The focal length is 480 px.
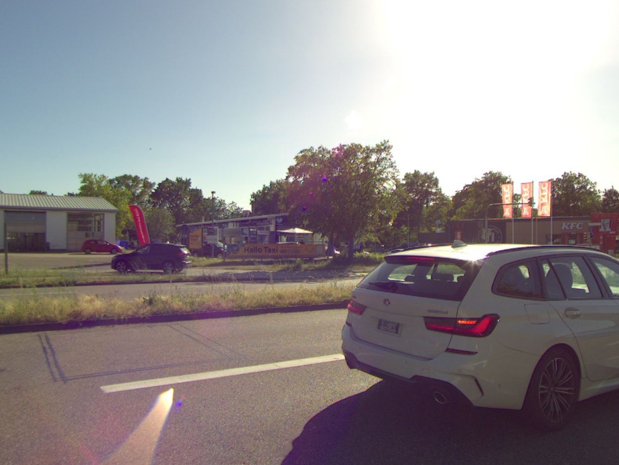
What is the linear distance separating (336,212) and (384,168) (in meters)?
6.17

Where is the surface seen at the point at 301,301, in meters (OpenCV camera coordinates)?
(-0.19, 1.40, 10.18)

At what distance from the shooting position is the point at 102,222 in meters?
53.4

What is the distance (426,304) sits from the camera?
3759 millimetres

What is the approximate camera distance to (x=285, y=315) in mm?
8935

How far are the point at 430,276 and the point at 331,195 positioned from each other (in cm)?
2699

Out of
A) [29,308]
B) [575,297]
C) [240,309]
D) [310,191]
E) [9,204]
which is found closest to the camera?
[575,297]

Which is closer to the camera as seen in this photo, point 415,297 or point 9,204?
point 415,297

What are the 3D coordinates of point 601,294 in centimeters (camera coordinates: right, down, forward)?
(262, 54, 448)

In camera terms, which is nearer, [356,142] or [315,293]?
[315,293]

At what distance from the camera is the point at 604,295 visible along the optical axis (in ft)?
14.9

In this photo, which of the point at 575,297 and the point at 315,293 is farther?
the point at 315,293

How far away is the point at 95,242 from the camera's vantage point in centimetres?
4744

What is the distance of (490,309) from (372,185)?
3224 cm

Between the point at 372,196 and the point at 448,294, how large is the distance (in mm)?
30035

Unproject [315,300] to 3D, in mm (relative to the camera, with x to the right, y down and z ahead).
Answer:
(113, 1417, 10405)

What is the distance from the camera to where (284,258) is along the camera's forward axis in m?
35.4

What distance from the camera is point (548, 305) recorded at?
4051mm

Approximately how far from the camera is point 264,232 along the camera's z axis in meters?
43.8

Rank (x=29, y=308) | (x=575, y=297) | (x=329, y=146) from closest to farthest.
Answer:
1. (x=575, y=297)
2. (x=29, y=308)
3. (x=329, y=146)

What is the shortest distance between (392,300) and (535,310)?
1.12 meters

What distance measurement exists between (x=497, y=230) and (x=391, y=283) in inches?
3130

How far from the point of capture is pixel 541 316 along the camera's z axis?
3.97 metres
